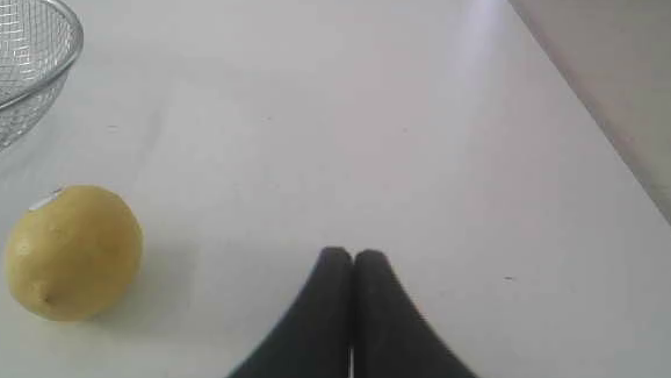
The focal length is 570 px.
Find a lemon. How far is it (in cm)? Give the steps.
Pixel: (72, 251)
Endpoints: (41, 203), (107, 310)
Apparent size = √((107 - 41)² + (310 - 203)²) = 126 px
True size ≈ 5.8 cm
Depth = focal length × true size / apparent size = 570 × 5.8 / 126 = 26.2 cm
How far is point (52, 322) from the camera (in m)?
0.274
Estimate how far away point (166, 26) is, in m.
0.525
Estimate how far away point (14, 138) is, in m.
0.371
